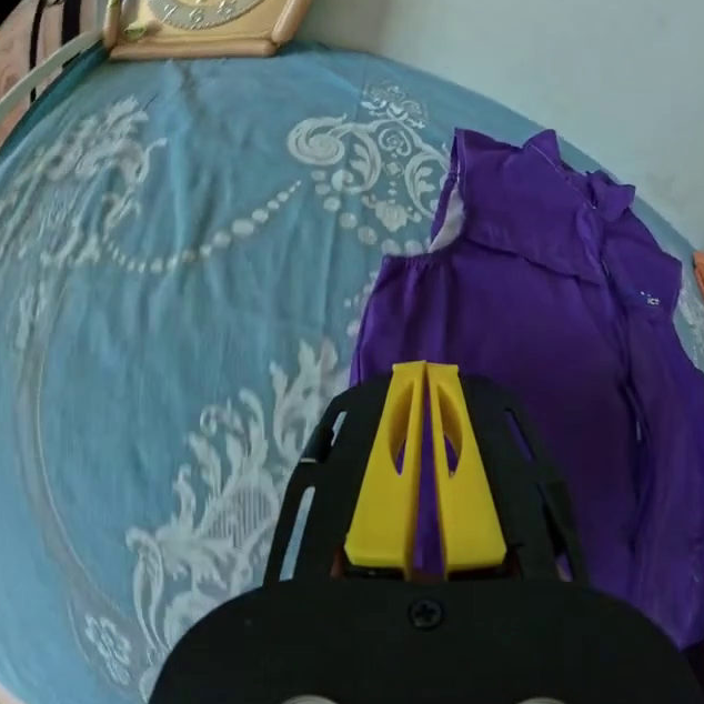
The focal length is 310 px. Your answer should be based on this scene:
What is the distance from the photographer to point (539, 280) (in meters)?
0.394

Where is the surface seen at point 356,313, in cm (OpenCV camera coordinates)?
(0.4, -4.0, 33.1)

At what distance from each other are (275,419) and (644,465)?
0.512m

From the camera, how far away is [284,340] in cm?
30.7

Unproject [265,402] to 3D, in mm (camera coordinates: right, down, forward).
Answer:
(-80, 44, 283)

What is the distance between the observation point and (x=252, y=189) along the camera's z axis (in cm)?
36.4

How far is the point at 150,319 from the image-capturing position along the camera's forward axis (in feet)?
0.945

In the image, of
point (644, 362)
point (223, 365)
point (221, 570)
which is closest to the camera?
point (221, 570)

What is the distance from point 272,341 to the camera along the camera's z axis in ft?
0.999

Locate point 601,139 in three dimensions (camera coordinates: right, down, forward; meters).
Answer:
(0.666, -0.652, 0.588)

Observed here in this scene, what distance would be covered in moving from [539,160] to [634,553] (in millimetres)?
707

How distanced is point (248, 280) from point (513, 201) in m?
0.421

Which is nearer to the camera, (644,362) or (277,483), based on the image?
(277,483)

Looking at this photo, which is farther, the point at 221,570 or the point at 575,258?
the point at 575,258

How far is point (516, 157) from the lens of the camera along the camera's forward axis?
18.00 inches

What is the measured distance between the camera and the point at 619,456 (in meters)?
0.307

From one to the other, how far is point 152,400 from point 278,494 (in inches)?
5.68

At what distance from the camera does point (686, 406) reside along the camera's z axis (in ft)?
1.234

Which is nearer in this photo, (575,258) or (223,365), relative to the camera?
(223,365)

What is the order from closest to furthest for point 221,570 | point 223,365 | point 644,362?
point 221,570 < point 223,365 < point 644,362

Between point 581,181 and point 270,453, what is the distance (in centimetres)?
73.7

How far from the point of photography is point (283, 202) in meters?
0.364

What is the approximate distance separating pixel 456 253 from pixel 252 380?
28.4 cm
